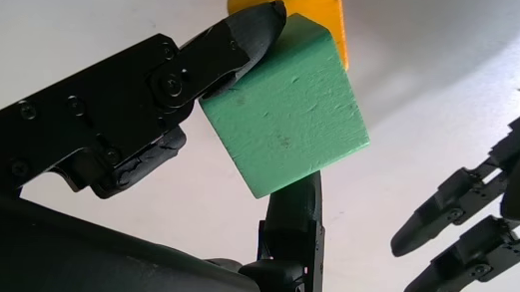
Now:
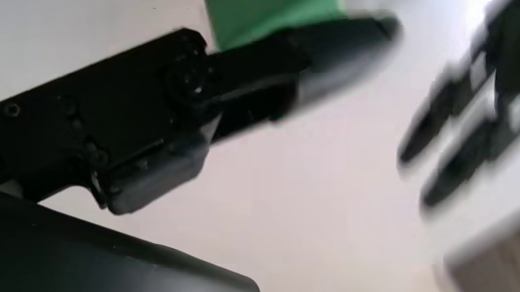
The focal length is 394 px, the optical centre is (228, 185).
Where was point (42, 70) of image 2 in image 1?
[66, 62]
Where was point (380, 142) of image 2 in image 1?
[383, 227]
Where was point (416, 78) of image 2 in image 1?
[433, 173]
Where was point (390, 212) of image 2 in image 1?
out of view
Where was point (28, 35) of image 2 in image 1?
[62, 26]
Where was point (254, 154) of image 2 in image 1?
[252, 203]
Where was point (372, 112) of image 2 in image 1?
[381, 194]
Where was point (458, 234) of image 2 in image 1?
out of view
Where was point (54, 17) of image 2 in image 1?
[91, 16]
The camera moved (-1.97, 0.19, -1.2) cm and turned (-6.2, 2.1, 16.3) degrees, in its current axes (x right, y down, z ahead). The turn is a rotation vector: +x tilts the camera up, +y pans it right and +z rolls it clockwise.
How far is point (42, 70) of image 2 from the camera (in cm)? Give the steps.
Same point in image 1: (66, 62)
Lens distortion: small
Without the rotation = (66, 62) rotated by (6.2, -2.1, -16.3) degrees = (7, 68)
Shift in x = 7 − 42 = -35 px
Pixels from centre = 7 − 228 = -221 px
Depth = (focal length × move right − pixels from centre × move ahead) / shift = (394 × (-1.97) − (-221) × (-1.2)) / (-35) = (-776.18 − 265.2) / (-35) = -1041.38 / (-35) = 29.8 cm
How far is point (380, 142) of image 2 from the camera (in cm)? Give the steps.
Same point in image 1: (383, 227)
Lens distortion: small
Without the rotation = (383, 227) rotated by (6.2, -2.1, -16.3) degrees = (366, 142)
Shift in x = 366 − 380 = -14 px
Pixels from centre = 366 − 228 = 138 px
Depth = (focal length × move right − pixels from centre × move ahead) / shift = (394 × (-1.97) − 138 × (-1.2)) / (-14) = (-776.18 − (-165.6)) / (-14) = -610.58 / (-14) = 43.6 cm
